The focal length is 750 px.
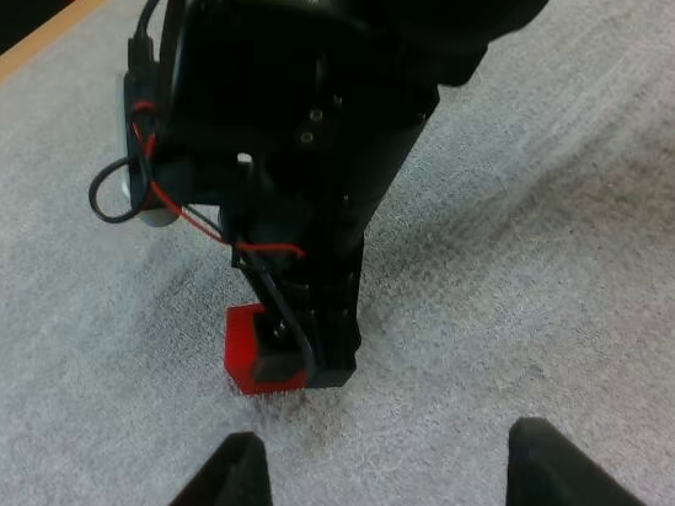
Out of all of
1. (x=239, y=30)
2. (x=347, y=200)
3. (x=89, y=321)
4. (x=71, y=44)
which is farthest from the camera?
(x=71, y=44)

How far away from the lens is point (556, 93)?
0.521 metres

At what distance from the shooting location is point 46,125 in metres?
0.598

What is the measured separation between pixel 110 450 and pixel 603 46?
426 millimetres

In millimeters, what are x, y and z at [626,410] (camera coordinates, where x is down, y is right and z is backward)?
(82, 150, -389)

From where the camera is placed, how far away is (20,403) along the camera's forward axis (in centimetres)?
45.7

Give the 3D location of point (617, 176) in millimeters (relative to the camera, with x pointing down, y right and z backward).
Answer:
(-48, 177, -472)

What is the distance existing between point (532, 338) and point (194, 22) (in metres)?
0.275

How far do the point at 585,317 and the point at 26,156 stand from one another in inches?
16.73

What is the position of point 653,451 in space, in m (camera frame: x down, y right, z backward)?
(0.099, 0.158, -0.375)

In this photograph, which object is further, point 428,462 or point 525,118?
point 525,118

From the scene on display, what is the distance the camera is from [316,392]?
426 millimetres

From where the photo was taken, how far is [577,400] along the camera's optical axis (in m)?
0.396

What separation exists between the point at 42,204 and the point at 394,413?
1.008 ft

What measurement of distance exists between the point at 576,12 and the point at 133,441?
0.432 m

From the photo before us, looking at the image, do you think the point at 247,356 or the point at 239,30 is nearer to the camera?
the point at 239,30

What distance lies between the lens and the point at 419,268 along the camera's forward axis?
0.461m

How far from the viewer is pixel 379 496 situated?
1.269ft

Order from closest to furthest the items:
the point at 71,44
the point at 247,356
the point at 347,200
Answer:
the point at 347,200 → the point at 247,356 → the point at 71,44

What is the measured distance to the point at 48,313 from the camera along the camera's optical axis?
1.615 feet

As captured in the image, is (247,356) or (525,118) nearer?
(247,356)

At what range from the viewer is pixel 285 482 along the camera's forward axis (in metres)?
0.400

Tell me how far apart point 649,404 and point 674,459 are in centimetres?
3.0
